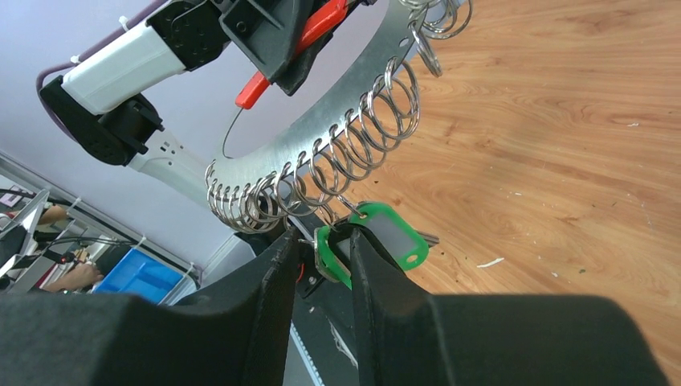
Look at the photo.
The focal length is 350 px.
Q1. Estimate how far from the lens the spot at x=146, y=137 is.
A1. 0.476 metres.

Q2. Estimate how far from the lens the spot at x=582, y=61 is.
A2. 0.531 metres.

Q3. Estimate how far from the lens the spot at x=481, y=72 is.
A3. 0.682 metres.

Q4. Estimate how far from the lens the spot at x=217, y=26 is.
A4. 0.298 metres.

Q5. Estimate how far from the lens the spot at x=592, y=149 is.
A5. 0.432 metres.

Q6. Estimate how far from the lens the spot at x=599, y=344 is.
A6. 0.031 metres.

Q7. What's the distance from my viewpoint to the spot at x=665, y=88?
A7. 0.422 metres.

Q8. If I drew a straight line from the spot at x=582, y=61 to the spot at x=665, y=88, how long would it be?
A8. 0.134 metres.

